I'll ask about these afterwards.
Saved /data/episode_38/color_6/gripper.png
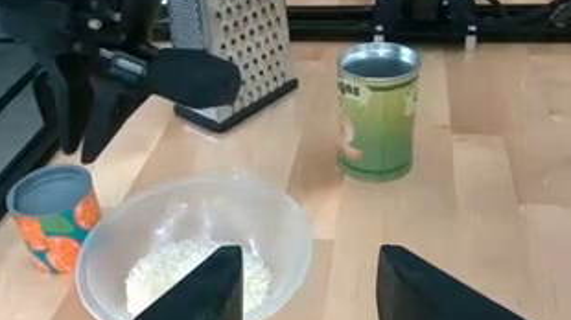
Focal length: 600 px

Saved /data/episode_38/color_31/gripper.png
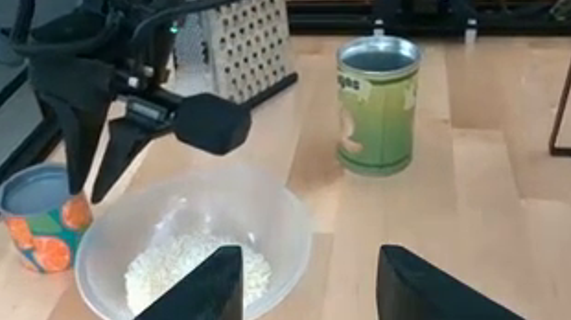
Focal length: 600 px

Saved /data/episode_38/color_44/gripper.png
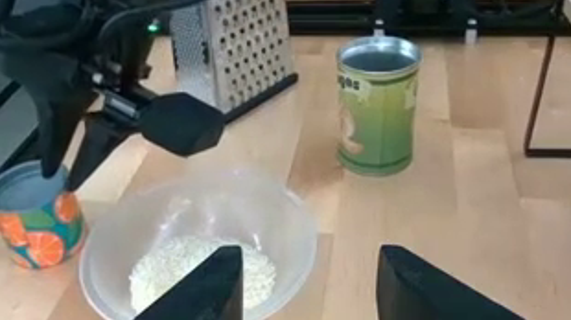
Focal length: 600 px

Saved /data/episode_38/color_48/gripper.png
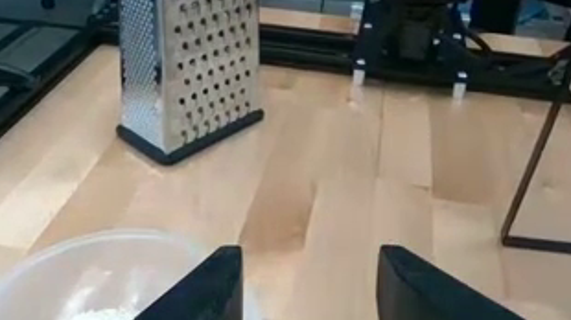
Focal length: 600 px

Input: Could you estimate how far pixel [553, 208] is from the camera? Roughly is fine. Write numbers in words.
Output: forty-nine centimetres
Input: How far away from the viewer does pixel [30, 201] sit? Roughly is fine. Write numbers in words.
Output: forty-six centimetres
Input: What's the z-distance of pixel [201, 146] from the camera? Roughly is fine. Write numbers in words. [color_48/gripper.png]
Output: fifty-three centimetres
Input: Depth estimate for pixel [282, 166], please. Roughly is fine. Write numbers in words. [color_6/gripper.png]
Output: fifty-five centimetres
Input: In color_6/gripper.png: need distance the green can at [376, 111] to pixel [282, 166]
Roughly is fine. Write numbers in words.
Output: eleven centimetres
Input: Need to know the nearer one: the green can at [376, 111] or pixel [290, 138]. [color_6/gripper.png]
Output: the green can at [376, 111]
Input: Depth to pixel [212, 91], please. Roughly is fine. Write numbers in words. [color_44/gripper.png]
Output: fifty-eight centimetres
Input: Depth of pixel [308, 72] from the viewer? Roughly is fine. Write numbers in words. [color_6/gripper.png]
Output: sixty-nine centimetres
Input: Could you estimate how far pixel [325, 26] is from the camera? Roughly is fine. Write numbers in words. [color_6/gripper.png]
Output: seventy-seven centimetres
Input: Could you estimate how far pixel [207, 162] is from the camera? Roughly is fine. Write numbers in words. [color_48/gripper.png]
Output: fifty-two centimetres
